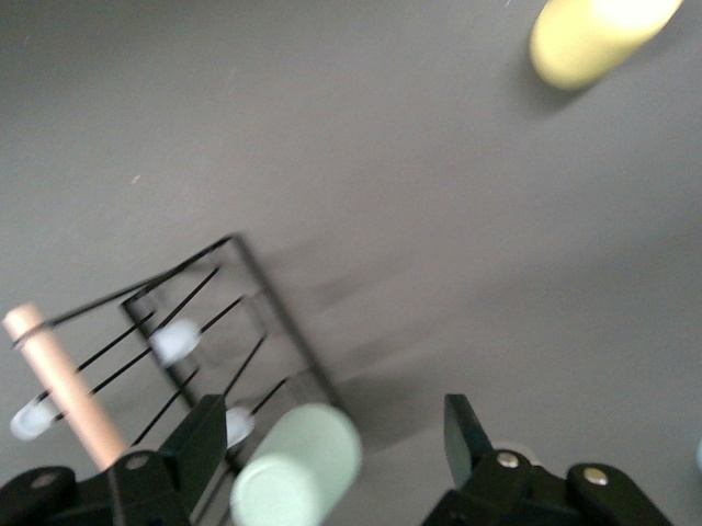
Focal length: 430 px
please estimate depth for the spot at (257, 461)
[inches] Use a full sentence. The camera is separated from the spot at (257, 461) by 10.3 inches.
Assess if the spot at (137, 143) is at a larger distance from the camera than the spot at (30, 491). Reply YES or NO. YES
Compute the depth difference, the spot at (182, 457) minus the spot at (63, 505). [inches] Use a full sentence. Measured from the camera, the spot at (182, 457) sits behind the spot at (63, 505) by 0.8 inches.
